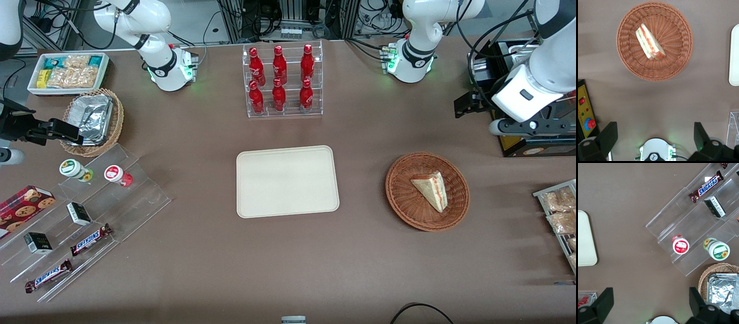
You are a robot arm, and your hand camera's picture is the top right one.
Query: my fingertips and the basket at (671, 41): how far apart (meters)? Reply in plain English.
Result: The gap between the jaw tips and the basket at (671, 41) is about 0.425 m.
